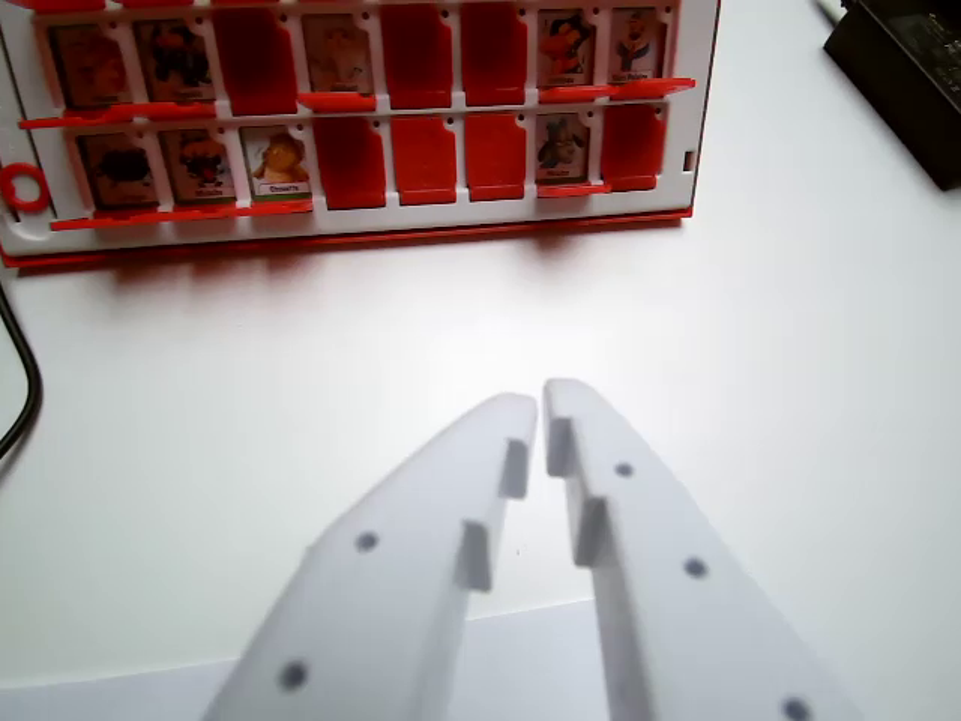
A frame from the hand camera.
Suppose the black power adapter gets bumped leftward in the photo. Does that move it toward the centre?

yes

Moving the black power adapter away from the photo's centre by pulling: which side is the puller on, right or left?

right

